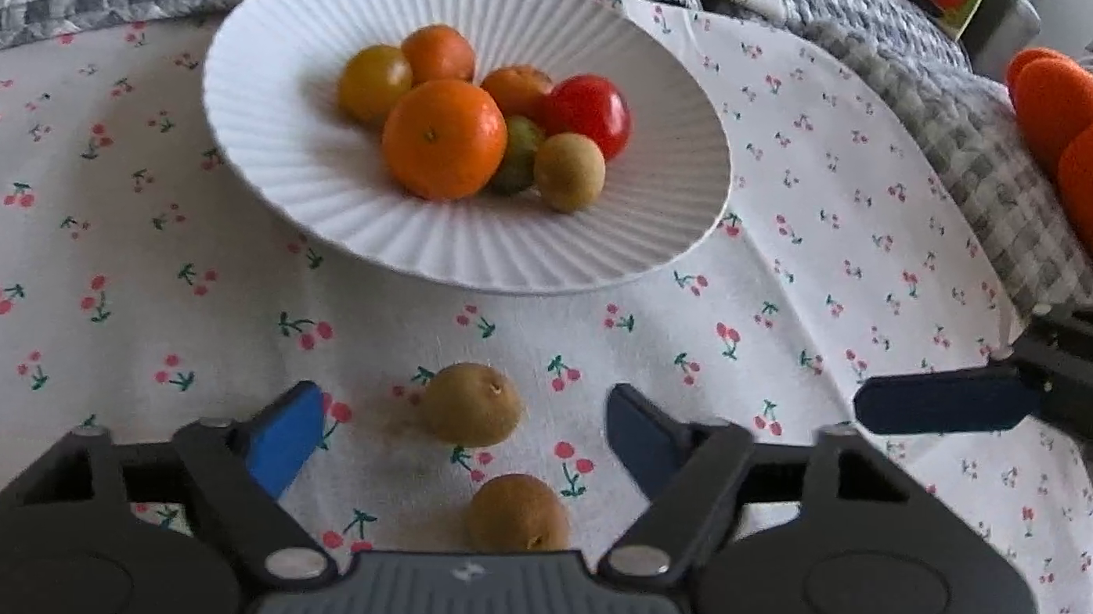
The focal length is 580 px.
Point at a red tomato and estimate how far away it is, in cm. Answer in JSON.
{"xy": [585, 105], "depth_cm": 21.6}
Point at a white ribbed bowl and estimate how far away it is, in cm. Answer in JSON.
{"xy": [276, 59], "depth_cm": 21.8}
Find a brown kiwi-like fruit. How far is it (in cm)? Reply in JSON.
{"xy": [515, 511], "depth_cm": 14.0}
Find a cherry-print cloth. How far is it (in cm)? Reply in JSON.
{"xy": [59, 249], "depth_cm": 17.5}
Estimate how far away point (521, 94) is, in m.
0.23
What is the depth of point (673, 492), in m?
0.07
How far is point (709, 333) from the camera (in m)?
0.21
